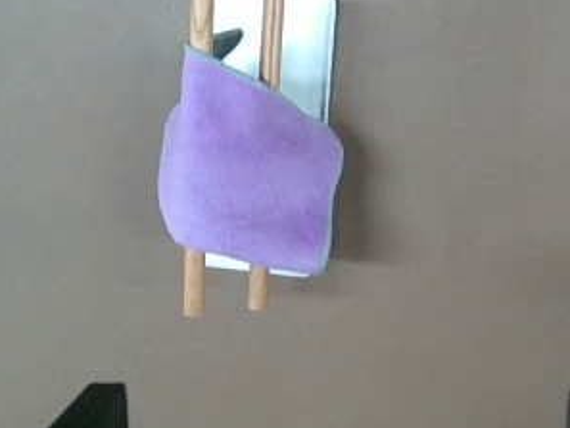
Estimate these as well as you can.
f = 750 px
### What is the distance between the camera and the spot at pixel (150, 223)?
67.5 centimeters, roughly.

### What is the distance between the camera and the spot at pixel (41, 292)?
71.2 centimeters, roughly.

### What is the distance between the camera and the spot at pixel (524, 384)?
62.3 centimeters, roughly.

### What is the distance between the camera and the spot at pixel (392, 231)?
62.5 centimeters, roughly.

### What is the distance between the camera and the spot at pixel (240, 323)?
67.3 centimeters, roughly.

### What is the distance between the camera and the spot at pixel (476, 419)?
63.9 centimeters, roughly.

